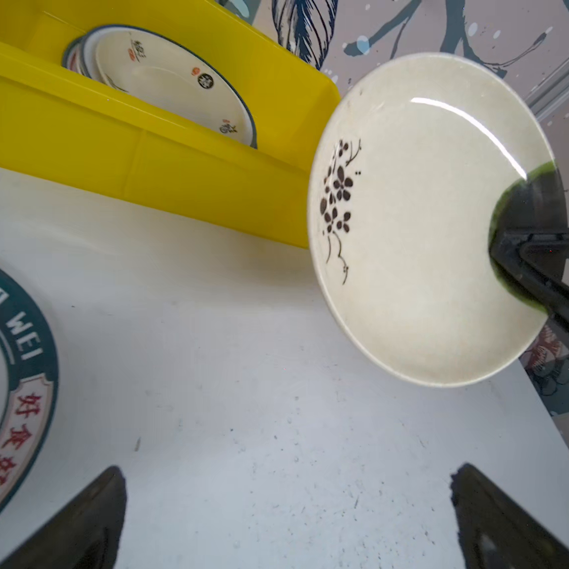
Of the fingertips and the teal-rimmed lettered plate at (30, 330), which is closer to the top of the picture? the teal-rimmed lettered plate at (30, 330)
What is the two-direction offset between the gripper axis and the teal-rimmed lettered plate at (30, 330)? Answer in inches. left: 6.1 inches, down: 1.0 inches
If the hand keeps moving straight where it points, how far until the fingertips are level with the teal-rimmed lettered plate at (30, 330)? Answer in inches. 4.4 inches
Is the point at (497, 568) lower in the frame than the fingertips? yes
